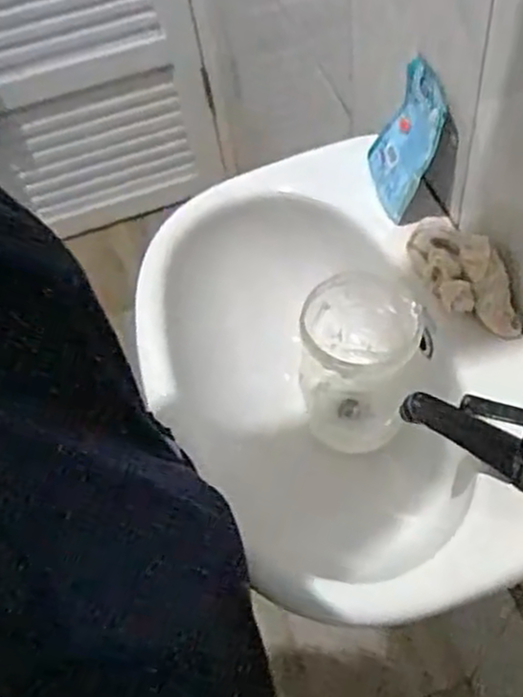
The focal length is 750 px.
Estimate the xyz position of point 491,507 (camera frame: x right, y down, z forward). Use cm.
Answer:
(16.2, 11.2, 50.6)

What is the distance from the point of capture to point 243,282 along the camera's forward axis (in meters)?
0.723

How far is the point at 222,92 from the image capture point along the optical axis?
64.49 inches

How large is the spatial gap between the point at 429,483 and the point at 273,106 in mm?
1198

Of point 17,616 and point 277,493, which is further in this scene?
point 277,493

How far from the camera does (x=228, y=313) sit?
2.382 feet

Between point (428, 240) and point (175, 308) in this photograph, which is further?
point (175, 308)

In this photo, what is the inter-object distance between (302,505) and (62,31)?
1.175 meters

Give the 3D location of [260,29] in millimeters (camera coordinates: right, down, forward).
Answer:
(3, -625, 1536)

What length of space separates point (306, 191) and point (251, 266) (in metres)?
0.087

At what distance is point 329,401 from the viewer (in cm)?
69.9

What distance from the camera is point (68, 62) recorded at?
1.528m

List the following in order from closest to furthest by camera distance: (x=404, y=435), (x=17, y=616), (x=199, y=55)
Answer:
(x=17, y=616), (x=404, y=435), (x=199, y=55)

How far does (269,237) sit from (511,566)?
14.78 inches

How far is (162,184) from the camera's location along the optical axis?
178.7 centimetres

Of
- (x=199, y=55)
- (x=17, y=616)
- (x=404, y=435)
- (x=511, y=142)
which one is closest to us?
(x=17, y=616)

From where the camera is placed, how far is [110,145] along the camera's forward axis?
1.688m

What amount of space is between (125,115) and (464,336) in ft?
4.068

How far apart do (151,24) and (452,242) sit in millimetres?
1131

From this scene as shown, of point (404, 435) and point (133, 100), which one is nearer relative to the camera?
point (404, 435)

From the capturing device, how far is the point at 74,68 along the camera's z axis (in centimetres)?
153.9

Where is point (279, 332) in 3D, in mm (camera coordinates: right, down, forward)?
(19, -14, 717)

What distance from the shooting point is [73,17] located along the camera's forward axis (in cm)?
147.1
